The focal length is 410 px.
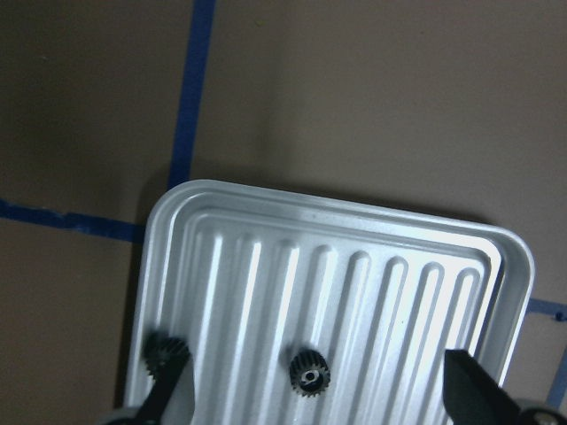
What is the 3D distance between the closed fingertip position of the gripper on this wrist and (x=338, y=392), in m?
0.09

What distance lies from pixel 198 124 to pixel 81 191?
0.224 feet

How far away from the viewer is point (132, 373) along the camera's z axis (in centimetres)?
21.0

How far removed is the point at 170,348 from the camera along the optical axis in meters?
0.21

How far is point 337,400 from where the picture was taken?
23.3cm

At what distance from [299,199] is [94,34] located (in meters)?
0.12

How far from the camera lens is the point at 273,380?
228 millimetres

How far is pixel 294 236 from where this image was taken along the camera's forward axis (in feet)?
0.70

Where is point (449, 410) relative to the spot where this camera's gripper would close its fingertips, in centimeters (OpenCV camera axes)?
(4.4, 1.0, -2.0)

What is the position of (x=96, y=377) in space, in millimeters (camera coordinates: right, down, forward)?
(-104, 91, 226)

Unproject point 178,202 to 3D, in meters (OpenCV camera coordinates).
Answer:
(-0.052, -0.005, 0.201)

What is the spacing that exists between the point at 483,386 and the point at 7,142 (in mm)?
225

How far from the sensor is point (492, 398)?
112 millimetres

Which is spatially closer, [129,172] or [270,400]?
[129,172]

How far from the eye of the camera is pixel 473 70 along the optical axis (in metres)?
0.20

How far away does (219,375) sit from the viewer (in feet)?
0.74

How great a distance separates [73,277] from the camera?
8.45 inches

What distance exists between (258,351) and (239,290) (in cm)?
3.7

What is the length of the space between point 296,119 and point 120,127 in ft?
0.28

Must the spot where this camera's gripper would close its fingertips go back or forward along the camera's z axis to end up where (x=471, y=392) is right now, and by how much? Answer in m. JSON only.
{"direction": "back", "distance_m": 0.037}

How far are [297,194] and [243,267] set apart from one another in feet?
0.16

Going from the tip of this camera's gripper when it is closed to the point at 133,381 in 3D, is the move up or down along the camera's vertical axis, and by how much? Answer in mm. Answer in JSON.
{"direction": "down", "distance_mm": 29}

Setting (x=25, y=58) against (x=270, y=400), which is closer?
(x=25, y=58)

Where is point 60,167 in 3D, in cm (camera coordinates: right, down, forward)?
(-11.1, -2.2, 20.4)
